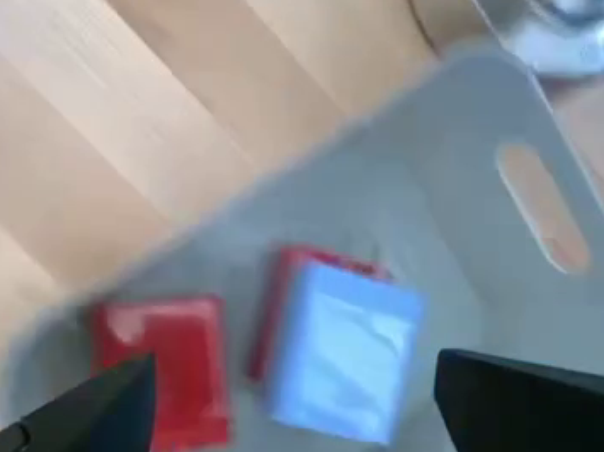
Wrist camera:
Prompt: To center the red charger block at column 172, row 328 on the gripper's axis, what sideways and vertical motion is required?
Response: 38 mm left, then 28 mm down

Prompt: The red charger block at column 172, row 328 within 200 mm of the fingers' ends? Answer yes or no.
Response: yes

